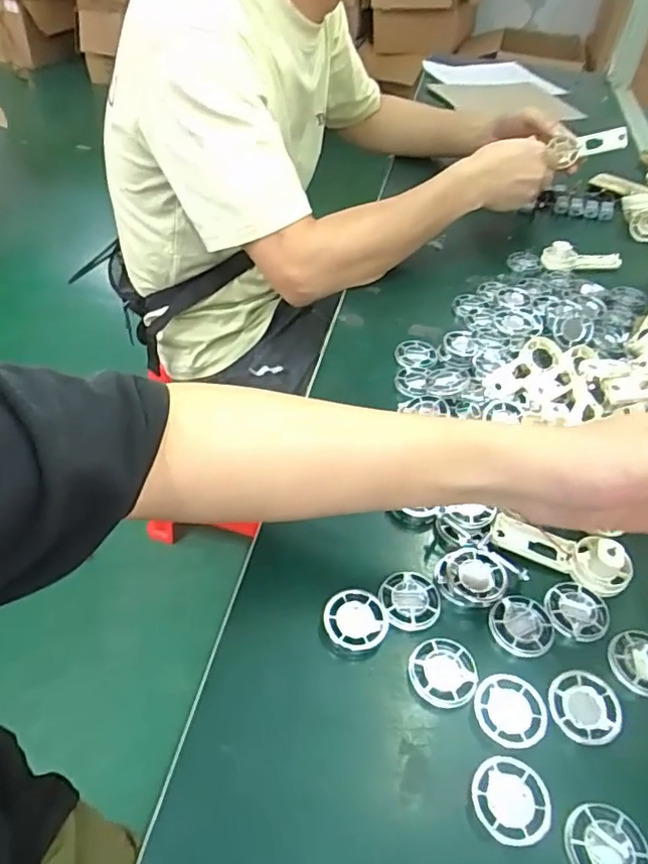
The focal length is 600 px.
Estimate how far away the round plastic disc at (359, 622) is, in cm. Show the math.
Endpoints: (322, 622), (389, 622)
True size ≈ 4.1 cm
Size in pixels = 389 - 322 = 67 px
Depth = focal length × true size / size in pixels = 600 × 4.1 / 67 = 36.7 cm
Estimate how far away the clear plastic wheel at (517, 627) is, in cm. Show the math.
Endpoints: (488, 628), (554, 629)
True size ≈ 4.1 cm
Size in pixels = √((554 - 488)² + (629 - 628)²) = 66 px
Depth = focal length × true size / size in pixels = 600 × 4.1 / 66 = 37.3 cm
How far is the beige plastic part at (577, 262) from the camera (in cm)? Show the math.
Endpoints: (540, 258), (621, 258)
True size ≈ 9.4 cm
Size in pixels = 621 - 540 = 81 px
Depth = focal length × true size / size in pixels = 600 × 9.4 / 81 = 69.6 cm
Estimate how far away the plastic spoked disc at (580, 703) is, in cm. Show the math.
Endpoints: (584, 671), (584, 745)
True size ≈ 4.2 cm
Size in pixels = 745 - 671 = 74 px
Depth = focal length × true size / size in pixels = 600 × 4.2 / 74 = 34.1 cm
